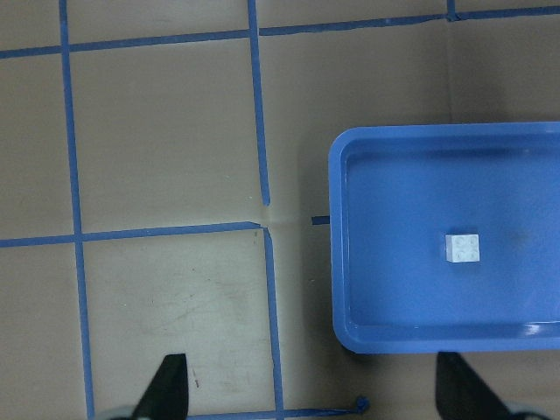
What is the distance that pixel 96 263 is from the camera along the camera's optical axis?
51.5 cm

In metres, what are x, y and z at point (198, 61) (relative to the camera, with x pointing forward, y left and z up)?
(0.510, 0.106, 0.189)

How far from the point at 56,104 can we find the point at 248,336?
1.254ft

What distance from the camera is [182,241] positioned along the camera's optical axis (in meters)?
0.51

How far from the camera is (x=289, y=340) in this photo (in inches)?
20.05

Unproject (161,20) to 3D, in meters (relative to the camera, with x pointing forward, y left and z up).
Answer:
(0.511, 0.152, 0.241)

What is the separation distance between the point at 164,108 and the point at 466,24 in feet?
1.28

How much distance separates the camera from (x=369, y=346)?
0.47 m

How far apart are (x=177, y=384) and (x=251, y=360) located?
400mm

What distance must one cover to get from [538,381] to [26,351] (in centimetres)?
64.7

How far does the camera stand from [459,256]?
482mm

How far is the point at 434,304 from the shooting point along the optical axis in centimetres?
50.3

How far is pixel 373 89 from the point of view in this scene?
505 mm

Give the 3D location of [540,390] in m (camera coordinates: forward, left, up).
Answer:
(0.501, -0.321, -0.222)

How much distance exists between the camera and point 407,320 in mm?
504

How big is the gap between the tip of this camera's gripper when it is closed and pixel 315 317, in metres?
0.36

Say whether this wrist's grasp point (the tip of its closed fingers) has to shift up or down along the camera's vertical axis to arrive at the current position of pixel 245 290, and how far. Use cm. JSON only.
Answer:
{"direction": "down", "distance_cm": 4.1}

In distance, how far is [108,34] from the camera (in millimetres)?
512

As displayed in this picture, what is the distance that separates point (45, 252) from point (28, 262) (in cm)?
2.5

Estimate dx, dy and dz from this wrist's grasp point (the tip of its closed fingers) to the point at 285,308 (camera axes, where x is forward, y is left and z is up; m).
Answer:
(0.349, 0.008, -0.064)

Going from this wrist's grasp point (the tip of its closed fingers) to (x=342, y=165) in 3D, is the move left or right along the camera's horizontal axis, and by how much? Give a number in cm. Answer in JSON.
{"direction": "right", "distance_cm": 6.0}

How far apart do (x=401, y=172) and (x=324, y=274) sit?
158 millimetres
